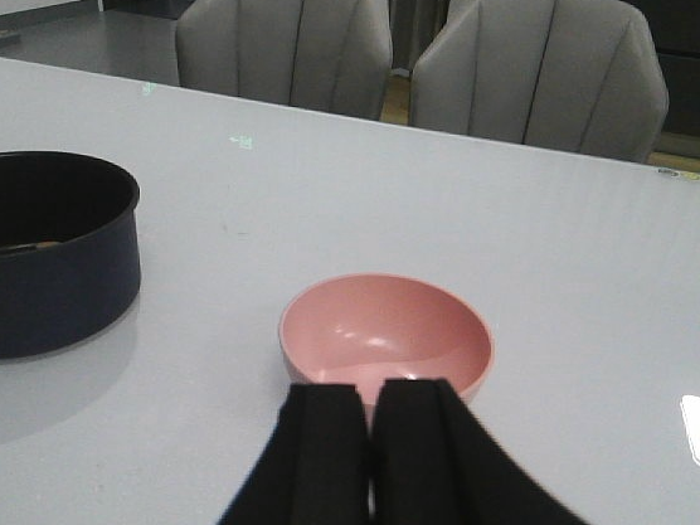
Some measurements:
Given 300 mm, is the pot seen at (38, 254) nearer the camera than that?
no
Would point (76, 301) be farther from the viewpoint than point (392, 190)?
no
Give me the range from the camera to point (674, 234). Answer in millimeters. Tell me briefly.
Its depth is about 665 mm.
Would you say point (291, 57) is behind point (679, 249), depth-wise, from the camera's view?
yes
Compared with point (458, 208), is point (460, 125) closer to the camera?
no
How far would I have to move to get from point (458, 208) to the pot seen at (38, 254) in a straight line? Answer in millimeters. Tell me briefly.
Somewhere around 432 mm.
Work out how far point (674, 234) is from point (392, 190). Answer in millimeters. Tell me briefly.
About 306 mm.
